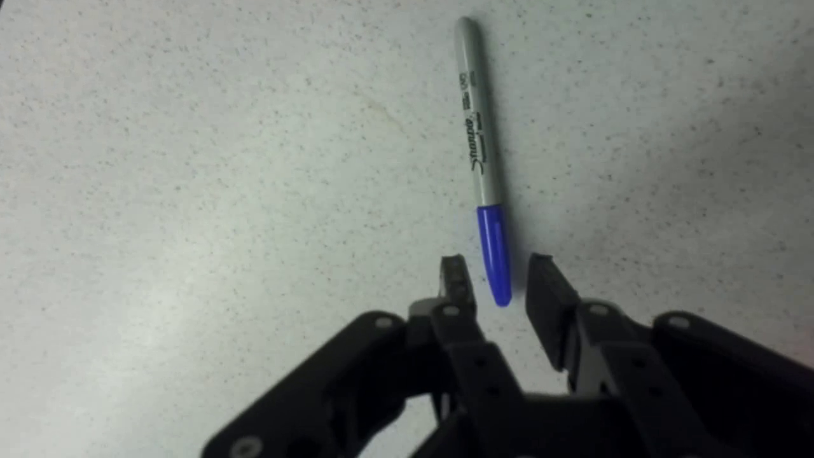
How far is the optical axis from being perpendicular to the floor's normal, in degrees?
72°.
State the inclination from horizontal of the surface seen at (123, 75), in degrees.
0°.
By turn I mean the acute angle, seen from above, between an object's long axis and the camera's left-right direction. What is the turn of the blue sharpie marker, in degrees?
80°.
